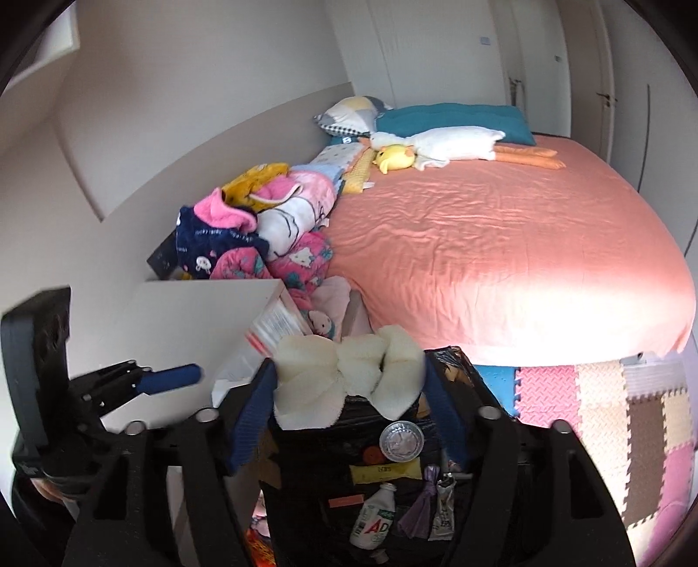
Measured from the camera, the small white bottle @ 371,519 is 13.4 inches away.
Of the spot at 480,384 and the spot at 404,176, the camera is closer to the spot at 480,384.
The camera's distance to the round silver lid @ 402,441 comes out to 16.8 inches.
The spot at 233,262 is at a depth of 21.9 inches.
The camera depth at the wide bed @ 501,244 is 29.0 inches.
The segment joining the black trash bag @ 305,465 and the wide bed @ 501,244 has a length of 31.3 inches.
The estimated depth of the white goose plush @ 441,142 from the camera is 45.5 inches.
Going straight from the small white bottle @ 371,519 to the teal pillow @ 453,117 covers 72.3 inches.
